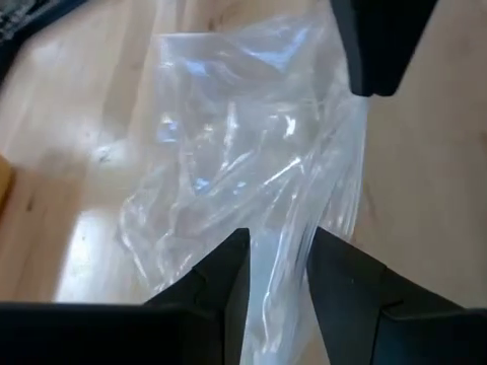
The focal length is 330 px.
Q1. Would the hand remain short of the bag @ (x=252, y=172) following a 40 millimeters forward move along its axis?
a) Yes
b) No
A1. a

